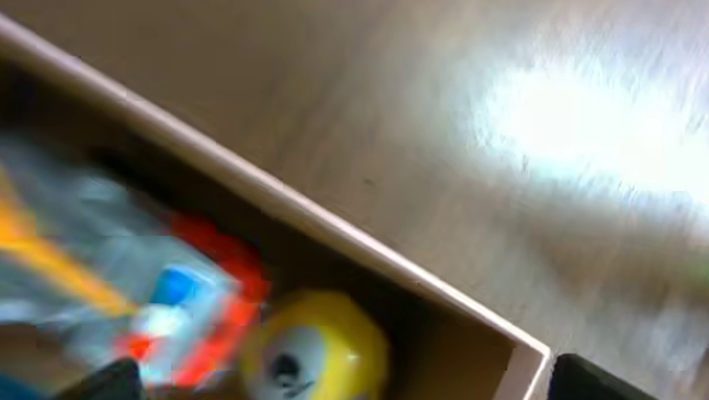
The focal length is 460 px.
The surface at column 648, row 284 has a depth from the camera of 27.4 centimetres.
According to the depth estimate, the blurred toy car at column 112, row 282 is 12.0 centimetres from the camera.
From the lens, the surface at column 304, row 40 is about 21.7 centimetres away.
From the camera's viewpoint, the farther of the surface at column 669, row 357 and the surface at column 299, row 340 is the surface at column 669, row 357.
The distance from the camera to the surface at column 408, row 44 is 23.2 centimetres.
